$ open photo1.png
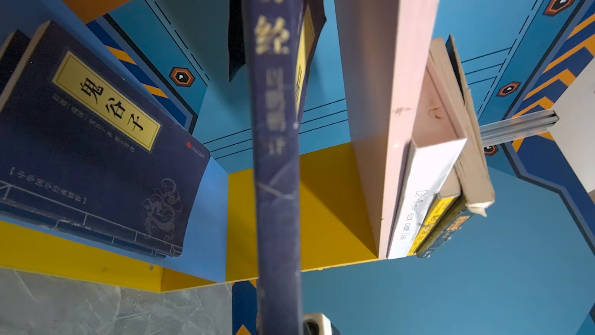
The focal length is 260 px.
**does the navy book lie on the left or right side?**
left

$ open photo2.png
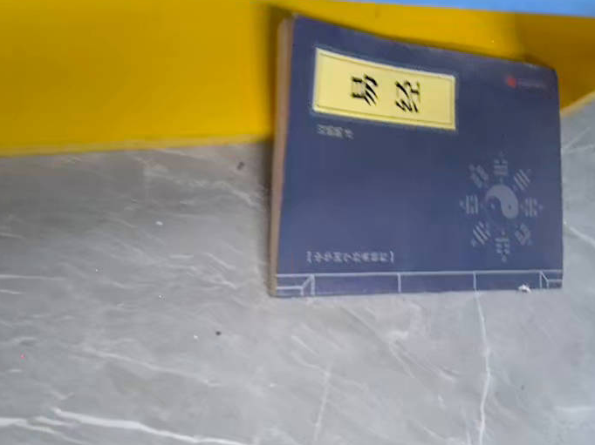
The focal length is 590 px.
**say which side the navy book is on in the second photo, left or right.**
right

